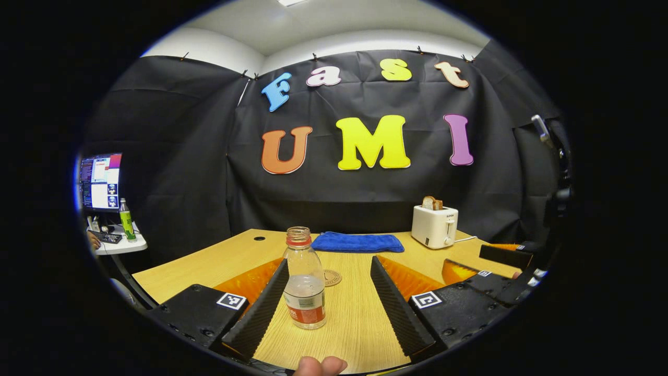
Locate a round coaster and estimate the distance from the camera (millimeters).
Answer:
[330, 277], 368 millimeters

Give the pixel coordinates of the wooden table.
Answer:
(360, 324)

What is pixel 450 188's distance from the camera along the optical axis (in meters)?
0.618

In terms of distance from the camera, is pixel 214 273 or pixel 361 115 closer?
pixel 214 273

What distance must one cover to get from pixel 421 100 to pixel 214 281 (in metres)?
1.143

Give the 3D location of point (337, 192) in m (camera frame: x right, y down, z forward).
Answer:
(0.023, 0.006, 0.720)

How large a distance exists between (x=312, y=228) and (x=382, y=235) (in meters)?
0.330

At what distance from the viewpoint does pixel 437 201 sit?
52.7 centimetres

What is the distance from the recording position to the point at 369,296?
278 millimetres

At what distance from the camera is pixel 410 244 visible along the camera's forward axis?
0.540 metres

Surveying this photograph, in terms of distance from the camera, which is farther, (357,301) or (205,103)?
(205,103)

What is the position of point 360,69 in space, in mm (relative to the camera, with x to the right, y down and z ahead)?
(162, -813, 721)

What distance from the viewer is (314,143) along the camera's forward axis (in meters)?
0.775

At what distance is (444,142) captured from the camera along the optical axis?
60.0 cm

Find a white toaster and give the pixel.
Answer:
(434, 225)

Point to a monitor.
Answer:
[100,181]

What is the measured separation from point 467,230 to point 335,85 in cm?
113.2

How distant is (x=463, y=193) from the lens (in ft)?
1.977

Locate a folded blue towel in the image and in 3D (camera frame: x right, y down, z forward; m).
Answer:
[358,242], at (0.091, 0.205, 0.564)

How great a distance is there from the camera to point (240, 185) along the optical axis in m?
0.864

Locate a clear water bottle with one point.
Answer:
[305,284]

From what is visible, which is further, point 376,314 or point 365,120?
point 365,120

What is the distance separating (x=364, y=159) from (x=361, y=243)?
397mm
